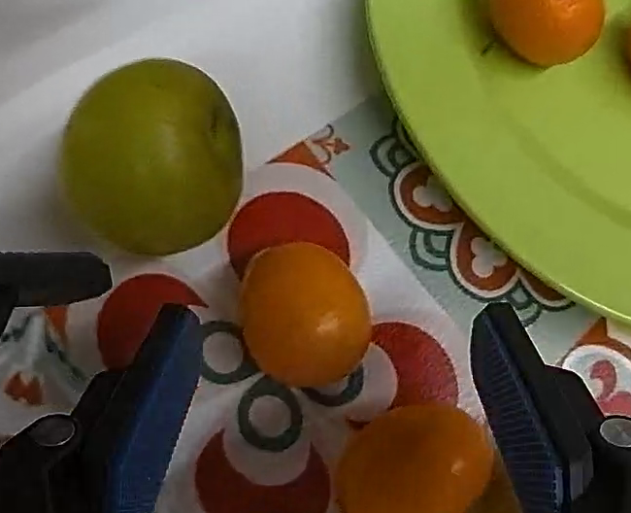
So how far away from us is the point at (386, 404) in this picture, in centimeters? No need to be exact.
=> 16
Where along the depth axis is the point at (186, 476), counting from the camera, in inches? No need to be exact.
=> 6
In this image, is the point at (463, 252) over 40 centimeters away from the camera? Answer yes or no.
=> No.
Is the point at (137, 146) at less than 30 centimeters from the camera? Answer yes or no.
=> Yes.
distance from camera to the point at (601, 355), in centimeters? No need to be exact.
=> 16
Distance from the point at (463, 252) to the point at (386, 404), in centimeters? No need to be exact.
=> 5
